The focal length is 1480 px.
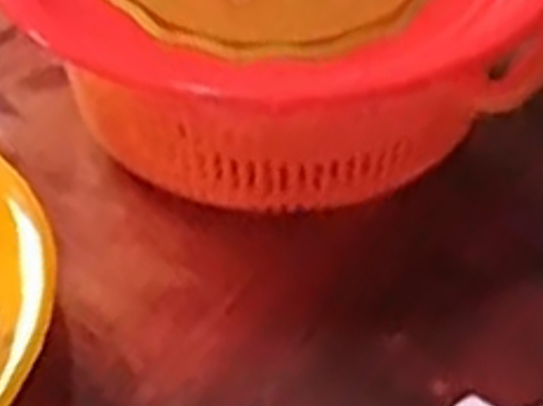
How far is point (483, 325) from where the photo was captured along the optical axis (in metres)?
0.580

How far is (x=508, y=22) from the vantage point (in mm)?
588

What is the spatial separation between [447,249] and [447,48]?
81 mm

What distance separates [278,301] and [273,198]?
0.052 meters

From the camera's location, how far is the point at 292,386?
55.1 cm

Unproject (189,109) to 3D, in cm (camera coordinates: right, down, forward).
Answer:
(-3.2, -3.7, 57.6)

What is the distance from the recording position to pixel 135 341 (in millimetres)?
573

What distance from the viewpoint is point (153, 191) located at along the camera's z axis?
63.6 cm

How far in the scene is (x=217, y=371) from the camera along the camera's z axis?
55.7 centimetres

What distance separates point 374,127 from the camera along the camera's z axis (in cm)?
58.7

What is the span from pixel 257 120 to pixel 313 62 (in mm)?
35

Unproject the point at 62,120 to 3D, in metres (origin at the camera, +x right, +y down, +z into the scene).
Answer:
(-0.094, -0.037, 0.671)

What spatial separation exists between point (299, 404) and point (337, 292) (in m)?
0.055

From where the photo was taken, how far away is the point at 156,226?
619 mm

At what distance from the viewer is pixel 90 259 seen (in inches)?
24.02

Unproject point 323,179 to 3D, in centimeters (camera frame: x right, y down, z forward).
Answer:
(2.1, -1.0, 60.3)
